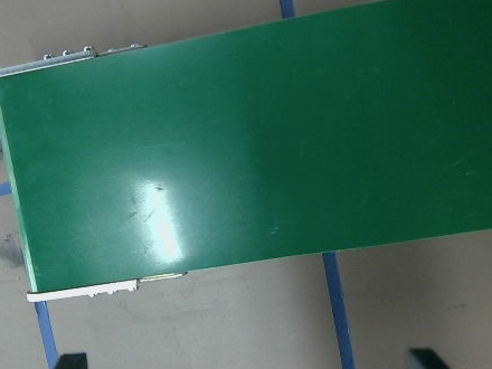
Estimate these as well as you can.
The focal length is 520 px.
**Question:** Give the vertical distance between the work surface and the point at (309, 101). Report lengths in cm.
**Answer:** 6.1

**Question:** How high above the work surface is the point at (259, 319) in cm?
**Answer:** 0.0

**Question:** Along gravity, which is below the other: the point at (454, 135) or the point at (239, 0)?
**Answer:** point at (239, 0)

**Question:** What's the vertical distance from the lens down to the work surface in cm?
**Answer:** 40.4

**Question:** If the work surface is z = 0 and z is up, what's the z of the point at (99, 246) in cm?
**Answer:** 6.5

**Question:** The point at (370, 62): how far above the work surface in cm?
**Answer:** 6.0

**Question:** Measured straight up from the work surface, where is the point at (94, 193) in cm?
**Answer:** 6.4

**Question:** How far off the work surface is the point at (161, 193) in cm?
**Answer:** 6.3

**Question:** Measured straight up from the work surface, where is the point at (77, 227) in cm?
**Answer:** 6.5

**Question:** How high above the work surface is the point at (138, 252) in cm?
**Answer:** 6.4

